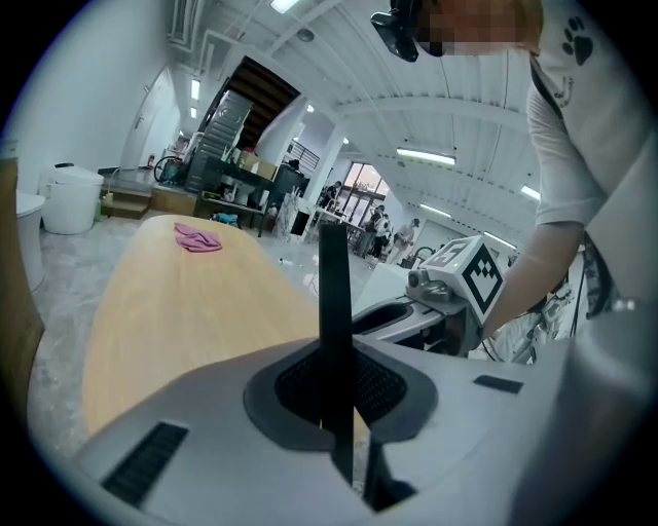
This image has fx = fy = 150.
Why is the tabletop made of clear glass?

It isn't clear glass; the tabletop has a light wood look.

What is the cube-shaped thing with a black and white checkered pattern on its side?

It looks like a marker cube with a printed visual tag, probably used for tracking.

Would pixel column 303, row 207 be farther from the viewpoint than the pink cloth located at column 197, row 238?

yes

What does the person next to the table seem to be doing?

They seem to be operating or holding a gripper device over the table, perhaps to handle the cloth lying on it.

